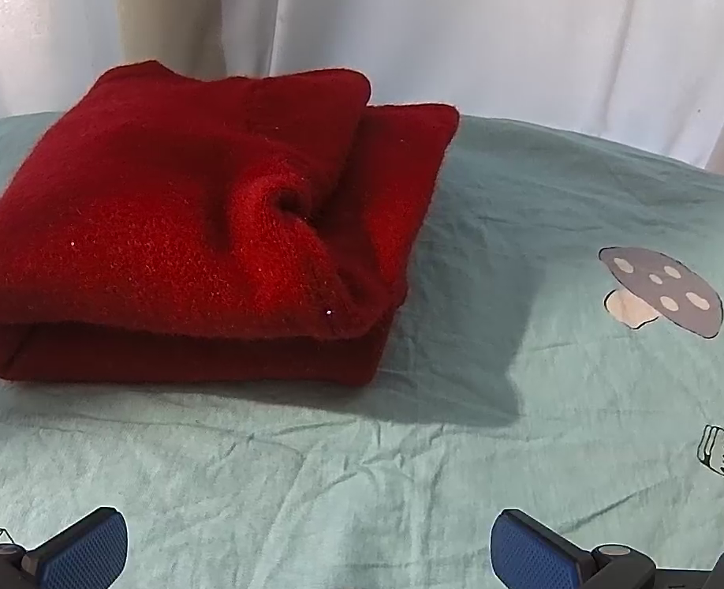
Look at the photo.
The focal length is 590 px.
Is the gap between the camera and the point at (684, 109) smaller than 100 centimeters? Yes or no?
yes

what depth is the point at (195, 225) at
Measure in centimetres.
About 25.1 centimeters from the camera.

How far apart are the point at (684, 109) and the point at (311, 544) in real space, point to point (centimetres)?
About 53.6 centimeters, straight-line.

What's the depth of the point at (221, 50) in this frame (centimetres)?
About 51.9 centimeters.

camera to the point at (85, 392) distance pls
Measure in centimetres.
Approximately 27.0 centimeters.

